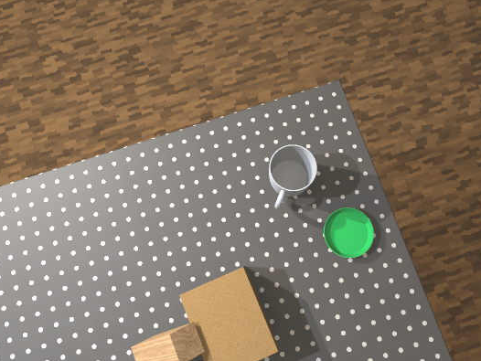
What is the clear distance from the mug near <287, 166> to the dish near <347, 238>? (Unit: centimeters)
Approx. 6.2 cm

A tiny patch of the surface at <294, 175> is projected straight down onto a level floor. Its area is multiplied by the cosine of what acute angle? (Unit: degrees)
Approx. 0°

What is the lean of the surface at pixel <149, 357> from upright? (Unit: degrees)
Approx. 45°

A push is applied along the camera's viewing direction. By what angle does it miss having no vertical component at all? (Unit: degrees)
Approx. 79°

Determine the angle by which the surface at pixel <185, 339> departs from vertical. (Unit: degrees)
Approx. 45°

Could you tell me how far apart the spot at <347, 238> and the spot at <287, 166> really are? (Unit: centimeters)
Approx. 16.6 cm

